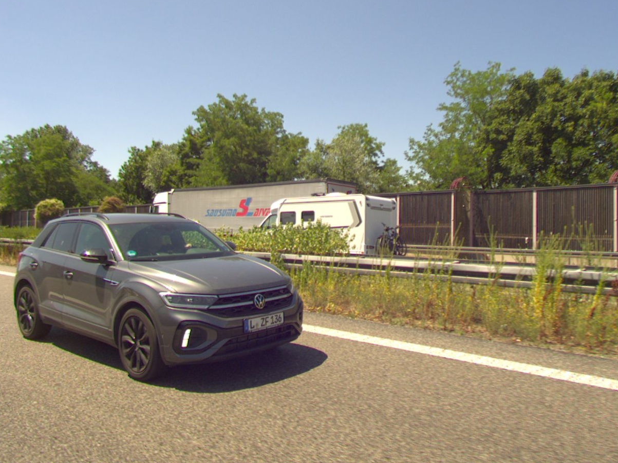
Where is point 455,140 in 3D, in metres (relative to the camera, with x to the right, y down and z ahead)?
(8.59, -5.21, 29.87)

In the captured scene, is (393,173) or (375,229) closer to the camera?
(375,229)

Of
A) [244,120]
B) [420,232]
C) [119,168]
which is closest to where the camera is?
[420,232]

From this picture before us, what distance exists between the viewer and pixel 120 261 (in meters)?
7.55

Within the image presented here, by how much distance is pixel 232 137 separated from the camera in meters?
42.6

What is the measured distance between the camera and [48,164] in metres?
74.2

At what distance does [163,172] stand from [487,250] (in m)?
46.7

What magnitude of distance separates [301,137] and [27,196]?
49.2 meters

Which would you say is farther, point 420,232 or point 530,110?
point 530,110

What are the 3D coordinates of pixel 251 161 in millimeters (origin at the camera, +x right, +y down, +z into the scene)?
(-4942, -5884, 44393)

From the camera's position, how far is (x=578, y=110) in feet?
88.0

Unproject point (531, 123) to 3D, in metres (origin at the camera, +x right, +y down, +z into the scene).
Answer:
(12.05, -5.70, 27.55)

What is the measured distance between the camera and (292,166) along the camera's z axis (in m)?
42.5

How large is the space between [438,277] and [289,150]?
39.9 metres

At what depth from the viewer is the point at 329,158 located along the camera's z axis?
47103 mm

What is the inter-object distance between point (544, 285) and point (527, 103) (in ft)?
82.6

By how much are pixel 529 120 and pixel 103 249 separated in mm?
25965

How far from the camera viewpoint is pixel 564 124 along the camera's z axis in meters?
32.9

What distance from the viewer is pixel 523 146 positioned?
27.5m

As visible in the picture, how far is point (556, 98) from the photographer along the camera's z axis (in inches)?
1092

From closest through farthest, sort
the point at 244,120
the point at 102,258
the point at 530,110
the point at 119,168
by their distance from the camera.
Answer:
the point at 102,258, the point at 530,110, the point at 244,120, the point at 119,168

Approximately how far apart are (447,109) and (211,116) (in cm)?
2013

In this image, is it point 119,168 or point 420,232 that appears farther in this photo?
point 119,168
